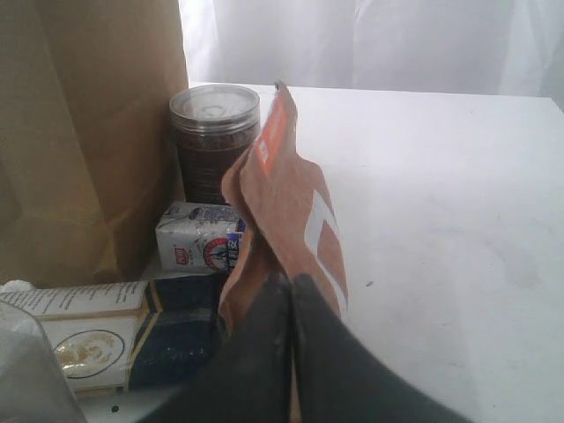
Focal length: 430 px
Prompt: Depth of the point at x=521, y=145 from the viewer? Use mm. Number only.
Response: 572

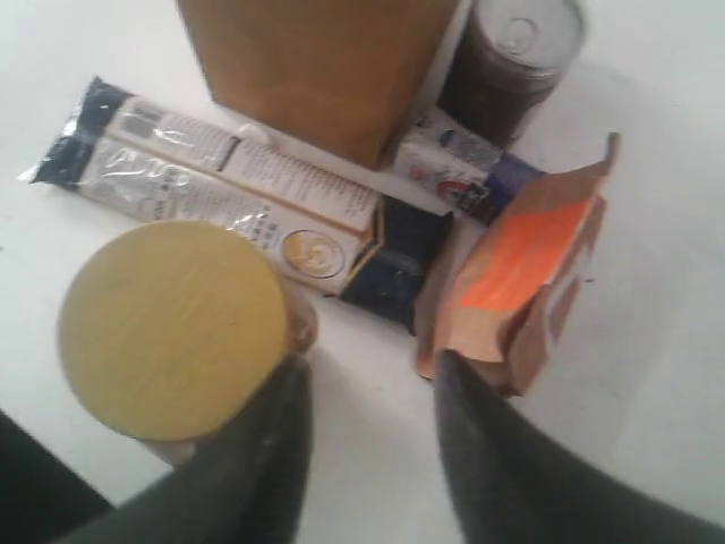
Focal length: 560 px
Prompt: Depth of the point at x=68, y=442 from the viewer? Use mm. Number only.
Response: 360

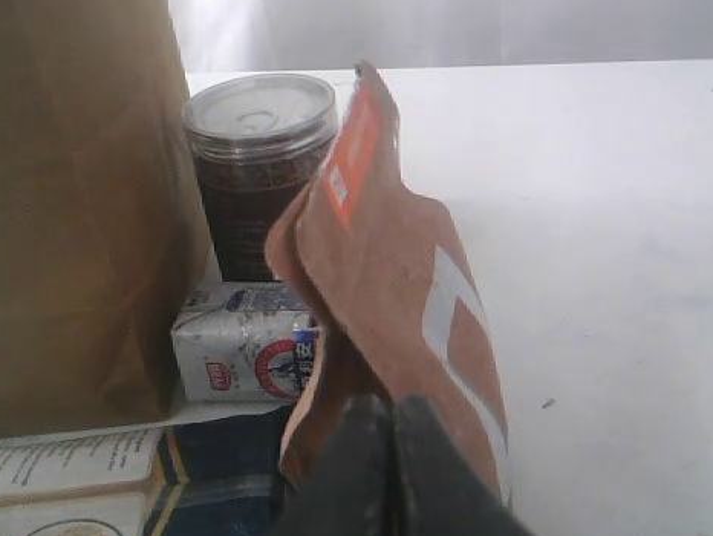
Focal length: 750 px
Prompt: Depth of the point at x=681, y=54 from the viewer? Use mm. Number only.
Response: 759

